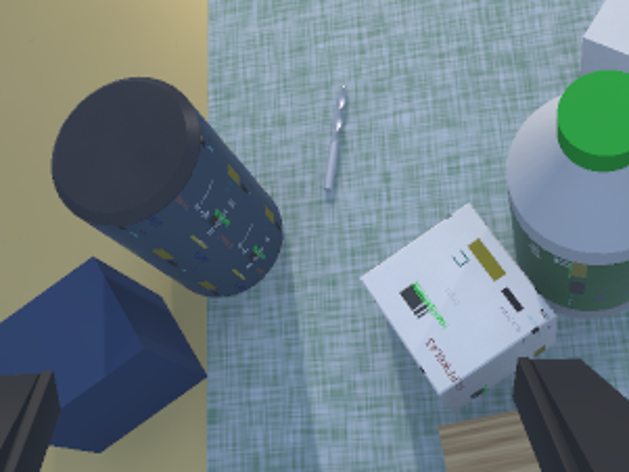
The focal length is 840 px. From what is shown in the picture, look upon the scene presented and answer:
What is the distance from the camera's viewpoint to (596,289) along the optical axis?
33.9 cm

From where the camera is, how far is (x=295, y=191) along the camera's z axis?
44.8 cm

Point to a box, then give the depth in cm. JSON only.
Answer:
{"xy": [462, 308], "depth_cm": 34.5}

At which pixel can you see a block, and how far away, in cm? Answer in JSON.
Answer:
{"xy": [490, 458], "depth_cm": 34.5}

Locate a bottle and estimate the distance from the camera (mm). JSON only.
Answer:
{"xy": [598, 193], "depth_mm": 280}

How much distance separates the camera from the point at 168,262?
0.376 metres

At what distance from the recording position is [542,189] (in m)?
0.294

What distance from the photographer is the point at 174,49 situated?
50.0 centimetres

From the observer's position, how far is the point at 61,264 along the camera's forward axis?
1.549ft

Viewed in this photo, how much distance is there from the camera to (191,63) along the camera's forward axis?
0.493m

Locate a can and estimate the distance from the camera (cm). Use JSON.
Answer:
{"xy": [166, 186], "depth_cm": 32.6}

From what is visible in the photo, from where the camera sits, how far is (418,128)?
44.1 centimetres
